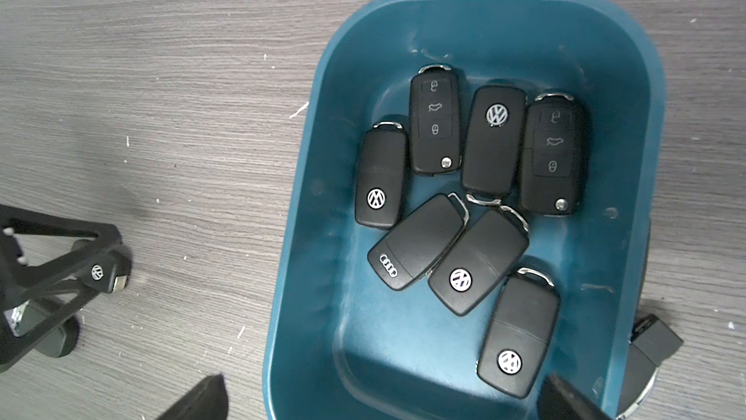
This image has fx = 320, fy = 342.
Q1. Which way, right or left, should the chrome-rimmed car key at 523,321 be pushed, as seen from the camera, to bring it to the middle of the picture?
a: right b: left
A1. b

Q2. Suppose a hand presses on the camera-view left side of the chrome-rimmed car key at 523,321 and shoves it sideways; will the chrome-rimmed car key at 523,321 go away from the gripper or toward the gripper?
a: away from the gripper b: toward the gripper
A2. a

